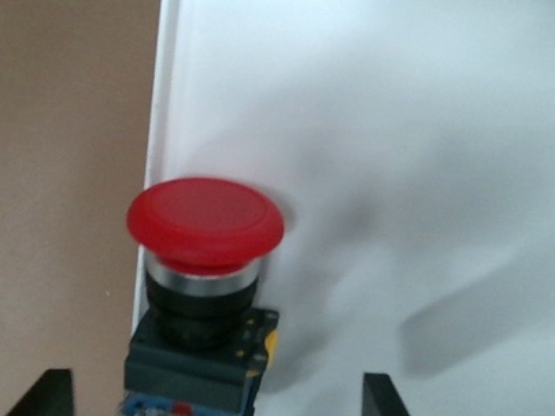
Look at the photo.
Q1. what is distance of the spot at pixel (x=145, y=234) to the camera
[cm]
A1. 18.1 cm

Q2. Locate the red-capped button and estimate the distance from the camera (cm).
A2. (x=202, y=319), 19.4 cm

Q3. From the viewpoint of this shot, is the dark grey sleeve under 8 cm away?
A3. I don't see a dark grey sleeve.

